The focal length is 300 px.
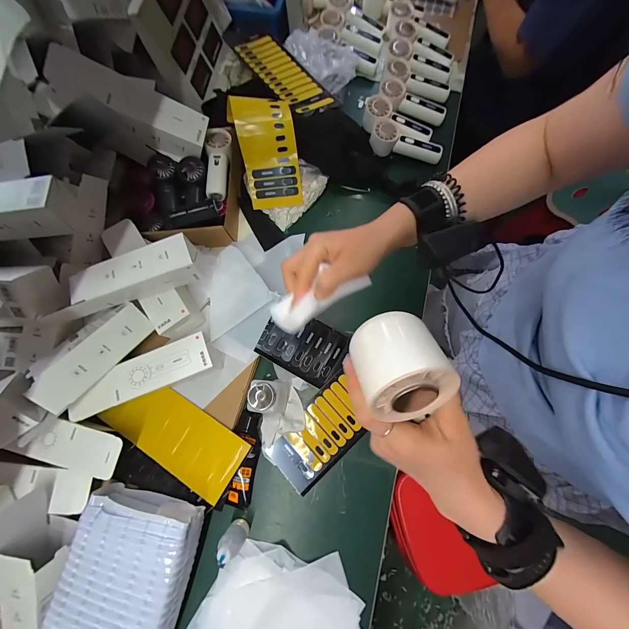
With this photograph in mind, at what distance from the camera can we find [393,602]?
41.27 inches

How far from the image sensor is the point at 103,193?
543mm

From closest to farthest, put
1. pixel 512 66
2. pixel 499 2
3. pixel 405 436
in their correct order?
pixel 405 436 → pixel 512 66 → pixel 499 2

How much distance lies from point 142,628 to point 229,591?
128 mm

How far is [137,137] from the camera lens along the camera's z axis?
0.57 metres

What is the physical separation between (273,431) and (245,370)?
0.12 metres

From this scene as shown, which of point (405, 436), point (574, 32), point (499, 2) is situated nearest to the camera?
point (405, 436)

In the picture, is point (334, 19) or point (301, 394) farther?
point (334, 19)

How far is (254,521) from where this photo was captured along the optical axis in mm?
510

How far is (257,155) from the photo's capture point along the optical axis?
23.18 inches

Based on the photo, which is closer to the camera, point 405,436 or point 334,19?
point 405,436

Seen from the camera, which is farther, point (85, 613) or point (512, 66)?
point (512, 66)

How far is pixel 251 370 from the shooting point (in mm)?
551

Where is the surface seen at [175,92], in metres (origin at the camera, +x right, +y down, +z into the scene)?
(-0.282, -0.452, 0.609)

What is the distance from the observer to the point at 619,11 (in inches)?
21.14

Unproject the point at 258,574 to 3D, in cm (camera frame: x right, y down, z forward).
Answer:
(-9.0, 42.1, 48.4)

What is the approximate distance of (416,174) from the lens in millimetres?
651

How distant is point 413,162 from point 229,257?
0.45 m

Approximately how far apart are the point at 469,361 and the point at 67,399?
0.61m

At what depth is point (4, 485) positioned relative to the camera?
452mm

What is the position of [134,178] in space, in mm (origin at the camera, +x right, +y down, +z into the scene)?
(-380, -287, 633)

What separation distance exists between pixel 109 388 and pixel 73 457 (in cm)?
11.4

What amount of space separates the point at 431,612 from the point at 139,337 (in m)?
1.32
